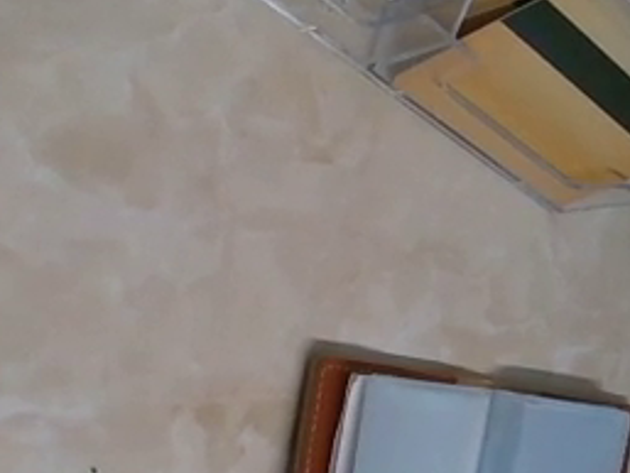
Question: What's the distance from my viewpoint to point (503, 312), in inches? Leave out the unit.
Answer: 12.7

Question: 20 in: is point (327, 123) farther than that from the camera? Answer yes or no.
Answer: no

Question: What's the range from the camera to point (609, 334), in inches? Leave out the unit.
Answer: 14.2

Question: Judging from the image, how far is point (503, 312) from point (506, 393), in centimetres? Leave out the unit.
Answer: 2.7

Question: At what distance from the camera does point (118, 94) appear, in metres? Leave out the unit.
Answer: 0.228

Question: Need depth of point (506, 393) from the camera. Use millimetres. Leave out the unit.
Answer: 313

